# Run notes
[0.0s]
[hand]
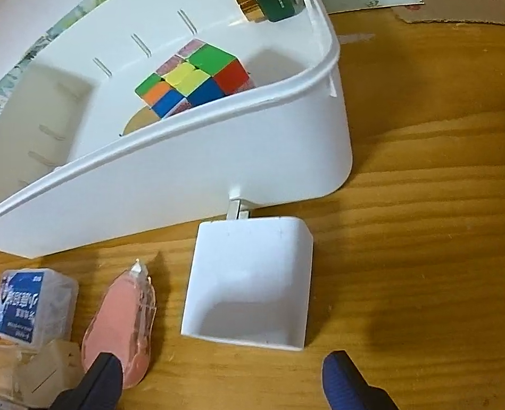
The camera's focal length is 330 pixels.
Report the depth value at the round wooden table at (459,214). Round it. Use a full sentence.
The range from the camera to the round wooden table at (459,214) is 6 inches.

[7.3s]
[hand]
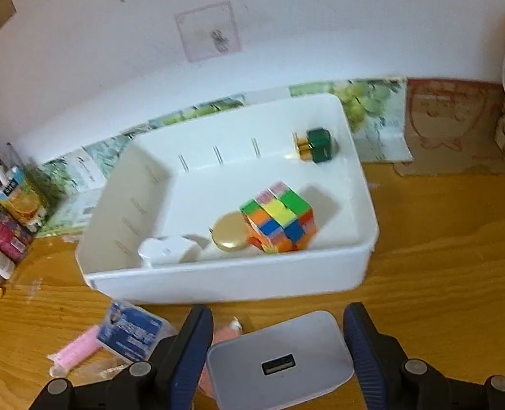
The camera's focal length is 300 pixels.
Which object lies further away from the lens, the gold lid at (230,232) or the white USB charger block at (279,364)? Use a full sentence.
Measured from the camera, the farther of the gold lid at (230,232) and the white USB charger block at (279,364) is the gold lid.

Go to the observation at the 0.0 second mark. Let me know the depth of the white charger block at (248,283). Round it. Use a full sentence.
The white charger block at (248,283) lies at roughly 5 inches from the camera.

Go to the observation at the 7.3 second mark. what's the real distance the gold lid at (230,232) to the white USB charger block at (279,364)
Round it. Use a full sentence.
Measured point to point, the gold lid at (230,232) and the white USB charger block at (279,364) are 10 inches apart.

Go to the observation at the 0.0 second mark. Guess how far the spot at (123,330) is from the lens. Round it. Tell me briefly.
The spot at (123,330) sits 7 inches from the camera.

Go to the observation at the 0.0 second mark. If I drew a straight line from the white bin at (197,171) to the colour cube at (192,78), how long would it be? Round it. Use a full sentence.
Between the white bin at (197,171) and the colour cube at (192,78), the distance is 3 inches.

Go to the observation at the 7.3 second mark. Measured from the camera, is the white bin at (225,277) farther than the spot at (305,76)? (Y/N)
N

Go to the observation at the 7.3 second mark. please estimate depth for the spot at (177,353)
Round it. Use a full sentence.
Seen from the camera, the spot at (177,353) lies at a depth of 3 inches.

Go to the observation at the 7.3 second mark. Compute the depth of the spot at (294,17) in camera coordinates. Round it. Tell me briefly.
The scene depth at the spot at (294,17) is 12 inches.

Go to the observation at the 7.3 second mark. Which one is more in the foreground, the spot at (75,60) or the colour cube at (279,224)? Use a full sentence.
The spot at (75,60) and the colour cube at (279,224) differ in depth, and the closer of them is the colour cube at (279,224).

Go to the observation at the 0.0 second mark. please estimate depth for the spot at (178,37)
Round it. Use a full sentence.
The range from the camera to the spot at (178,37) is 13 inches.

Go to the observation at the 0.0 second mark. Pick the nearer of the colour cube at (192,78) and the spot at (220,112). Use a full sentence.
Comparing the colour cube at (192,78) with the spot at (220,112), the nearer to the camera is the spot at (220,112).

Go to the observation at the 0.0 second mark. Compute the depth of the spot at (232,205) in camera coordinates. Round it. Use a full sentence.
Measured from the camera, the spot at (232,205) is 7 inches away.

